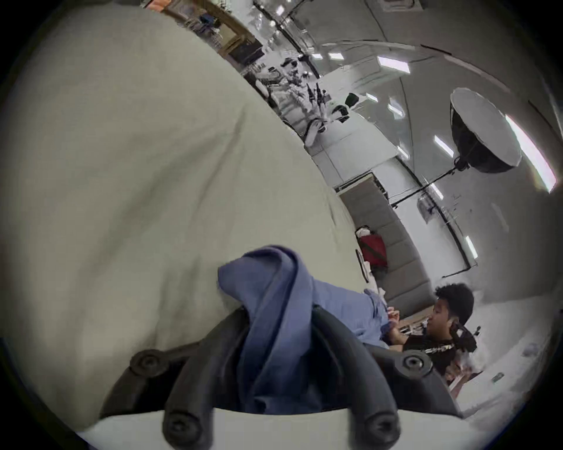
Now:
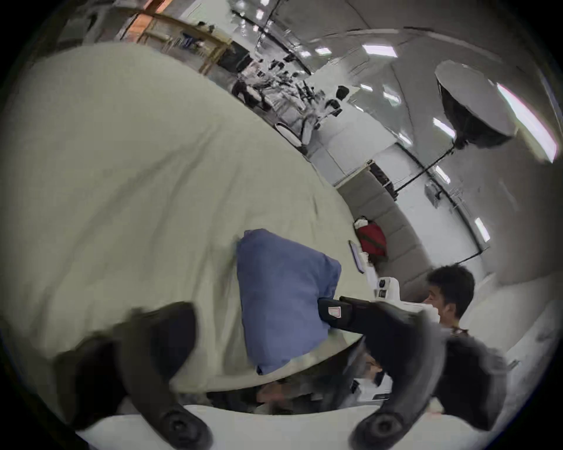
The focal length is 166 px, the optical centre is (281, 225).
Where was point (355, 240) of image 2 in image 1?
[359, 249]
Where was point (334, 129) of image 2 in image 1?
[338, 135]
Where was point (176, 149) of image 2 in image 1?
[218, 129]
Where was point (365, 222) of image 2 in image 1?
[367, 232]
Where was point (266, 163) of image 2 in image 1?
[294, 163]
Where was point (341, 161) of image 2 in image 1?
[341, 167]
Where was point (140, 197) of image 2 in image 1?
[184, 185]
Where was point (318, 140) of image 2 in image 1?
[320, 144]
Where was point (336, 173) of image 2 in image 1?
[335, 178]
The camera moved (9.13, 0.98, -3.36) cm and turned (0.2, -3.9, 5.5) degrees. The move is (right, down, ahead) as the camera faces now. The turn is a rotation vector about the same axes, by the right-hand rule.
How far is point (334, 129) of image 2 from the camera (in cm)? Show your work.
Same point in image 1: (338, 135)
Lens distortion: too large to triangulate
Depth ≈ 309.7 cm
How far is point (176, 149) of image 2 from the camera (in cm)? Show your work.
Same point in image 1: (218, 129)
Lens distortion: too large to triangulate
Depth ≈ 21.5 cm
